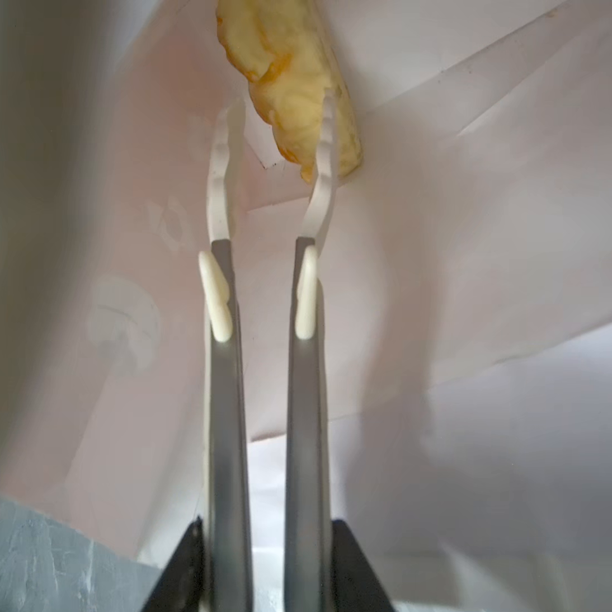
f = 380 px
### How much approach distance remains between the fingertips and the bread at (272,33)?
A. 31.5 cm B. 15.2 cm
B.

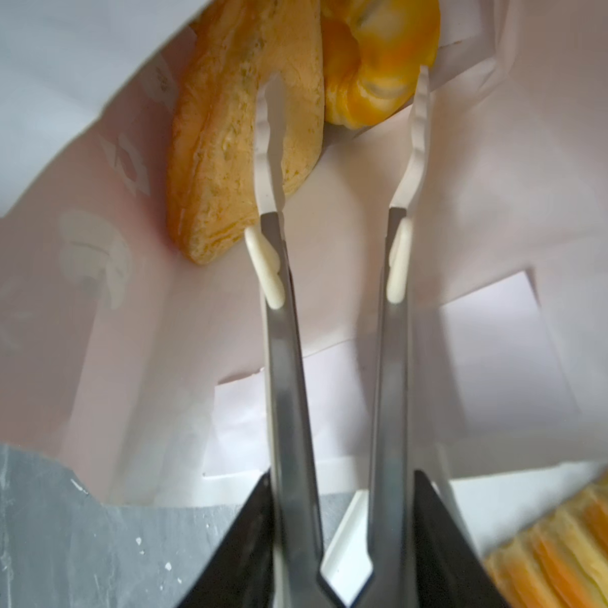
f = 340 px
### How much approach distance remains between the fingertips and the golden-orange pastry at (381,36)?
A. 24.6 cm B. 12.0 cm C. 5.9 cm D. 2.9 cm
B.

